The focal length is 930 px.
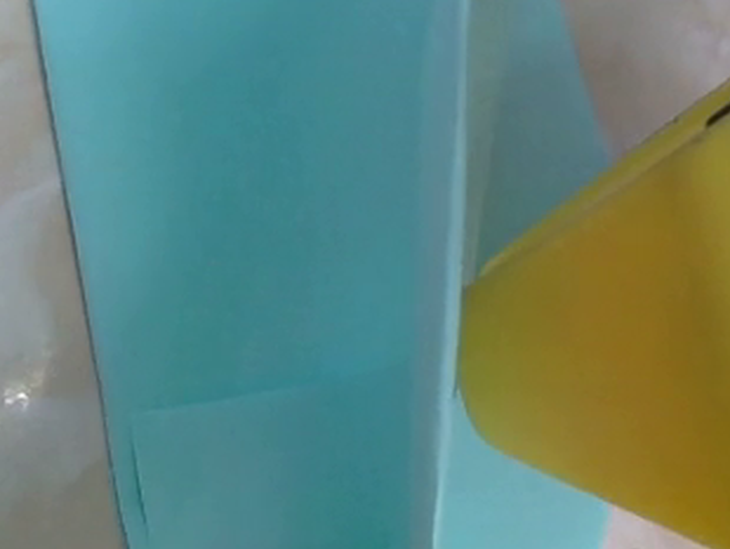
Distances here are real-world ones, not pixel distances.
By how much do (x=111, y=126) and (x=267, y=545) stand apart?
0.054 meters

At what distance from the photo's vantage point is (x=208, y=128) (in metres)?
0.121

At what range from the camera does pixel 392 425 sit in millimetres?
127

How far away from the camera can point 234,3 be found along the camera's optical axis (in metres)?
0.128

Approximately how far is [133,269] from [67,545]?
3.2 cm

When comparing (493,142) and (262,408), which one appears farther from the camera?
(493,142)

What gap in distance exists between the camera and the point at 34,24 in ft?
0.362

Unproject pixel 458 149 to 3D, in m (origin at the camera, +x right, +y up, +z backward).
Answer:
(0.015, 0.019, -0.145)

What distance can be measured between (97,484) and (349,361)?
3.8cm

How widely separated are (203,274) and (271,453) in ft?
0.078

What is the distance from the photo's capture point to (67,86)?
0.111m

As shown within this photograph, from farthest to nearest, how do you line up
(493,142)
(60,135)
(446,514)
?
(493,142) → (446,514) → (60,135)

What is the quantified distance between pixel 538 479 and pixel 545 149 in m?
0.056

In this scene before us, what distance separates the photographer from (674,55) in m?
0.189

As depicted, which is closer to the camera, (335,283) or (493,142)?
(335,283)

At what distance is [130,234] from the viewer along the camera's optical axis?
111 mm

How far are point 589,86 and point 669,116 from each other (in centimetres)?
2.4

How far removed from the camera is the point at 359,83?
0.138 metres

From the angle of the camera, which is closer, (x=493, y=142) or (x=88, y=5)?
(x=88, y=5)

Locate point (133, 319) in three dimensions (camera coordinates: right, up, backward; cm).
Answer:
(-2.7, -0.5, -10.9)

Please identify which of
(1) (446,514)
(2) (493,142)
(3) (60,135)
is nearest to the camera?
(3) (60,135)

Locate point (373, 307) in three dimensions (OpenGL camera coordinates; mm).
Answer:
(1, -5, -130)

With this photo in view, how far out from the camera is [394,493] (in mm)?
125
